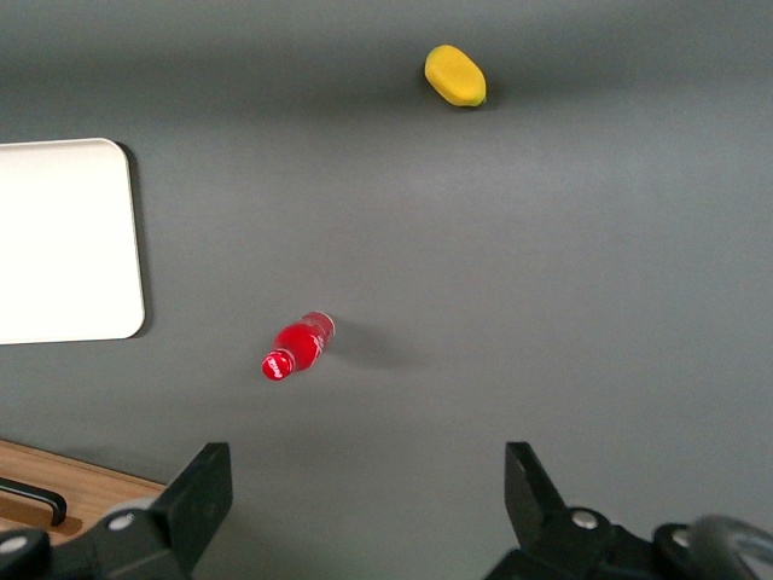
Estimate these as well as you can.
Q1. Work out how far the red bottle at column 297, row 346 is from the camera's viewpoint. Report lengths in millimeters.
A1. ~493 mm

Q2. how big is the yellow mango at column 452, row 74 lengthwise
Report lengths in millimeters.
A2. ~82 mm

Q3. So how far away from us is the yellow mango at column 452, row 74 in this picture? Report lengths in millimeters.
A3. ~540 mm

